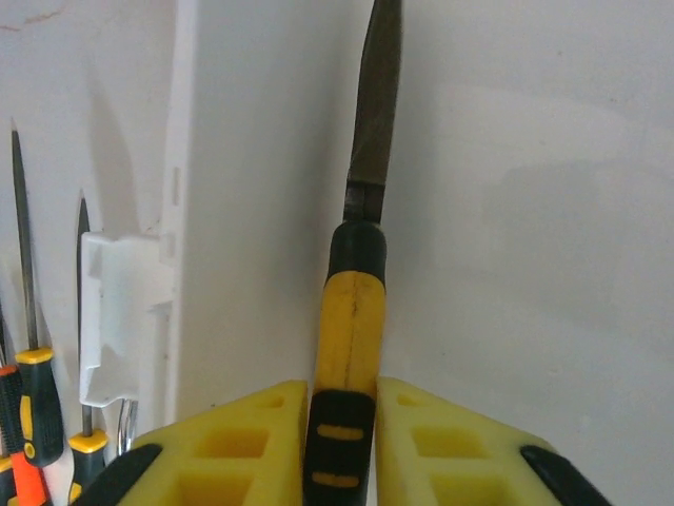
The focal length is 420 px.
Tell me which of the spot at 118,251 and the spot at 173,52 is more distant from the lens.
=> The spot at 173,52
Order the spot at 384,36 and the spot at 427,228 by distance to the camera: which is closest?
=> The spot at 384,36
what depth is the spot at 92,196 at
I need it in cm.
=> 18.9 cm
What is the depth value of the spot at 591,350? I need it in cm.
=> 10.9 cm
Give me the depth of the spot at 641,178. I need it in cm.
=> 10.1 cm
I need the actual distance from the spot at 92,196 to the spot at 384,36, not the on-screen one. I need it in cm.
=> 15.7 cm
